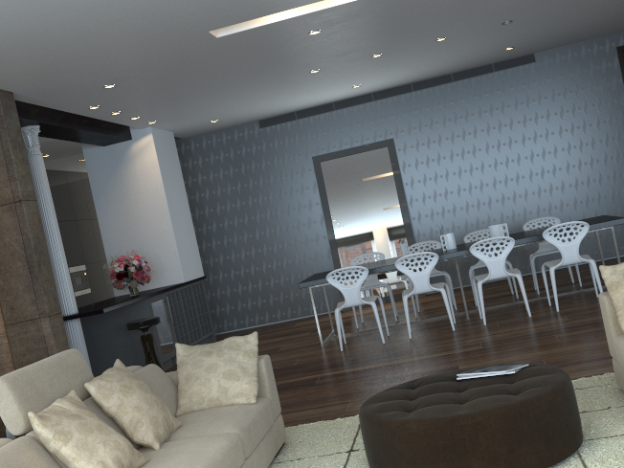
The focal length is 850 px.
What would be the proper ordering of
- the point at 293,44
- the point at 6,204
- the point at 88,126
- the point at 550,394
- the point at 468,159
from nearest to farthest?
1. the point at 550,394
2. the point at 6,204
3. the point at 293,44
4. the point at 88,126
5. the point at 468,159

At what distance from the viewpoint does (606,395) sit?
484 centimetres

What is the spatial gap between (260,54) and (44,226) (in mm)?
2804

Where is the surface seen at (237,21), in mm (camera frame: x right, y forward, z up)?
(-585, 6692, 1668)

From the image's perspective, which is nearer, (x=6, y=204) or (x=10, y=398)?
(x=10, y=398)

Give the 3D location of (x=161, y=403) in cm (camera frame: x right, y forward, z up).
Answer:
(-78, 435, -88)

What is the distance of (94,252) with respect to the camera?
13.9 meters

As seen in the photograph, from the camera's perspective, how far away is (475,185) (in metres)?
12.1

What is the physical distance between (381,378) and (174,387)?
2208mm

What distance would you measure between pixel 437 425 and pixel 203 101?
6891 millimetres

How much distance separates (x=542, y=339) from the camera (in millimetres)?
7029

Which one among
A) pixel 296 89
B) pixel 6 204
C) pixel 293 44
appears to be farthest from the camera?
pixel 296 89

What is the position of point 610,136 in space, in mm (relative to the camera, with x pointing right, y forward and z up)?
(4064, 11820, 1329)

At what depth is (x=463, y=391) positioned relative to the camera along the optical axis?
4.26 meters

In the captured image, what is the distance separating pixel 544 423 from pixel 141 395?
1.94 m

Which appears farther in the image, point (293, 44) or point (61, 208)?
point (61, 208)

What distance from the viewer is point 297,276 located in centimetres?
1256

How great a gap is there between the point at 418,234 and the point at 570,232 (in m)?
4.16

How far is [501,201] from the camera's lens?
12076 millimetres

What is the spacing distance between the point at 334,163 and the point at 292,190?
0.74m

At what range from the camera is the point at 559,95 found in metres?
11.9

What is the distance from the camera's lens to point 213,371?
4910 millimetres

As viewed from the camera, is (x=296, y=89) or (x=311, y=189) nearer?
(x=296, y=89)
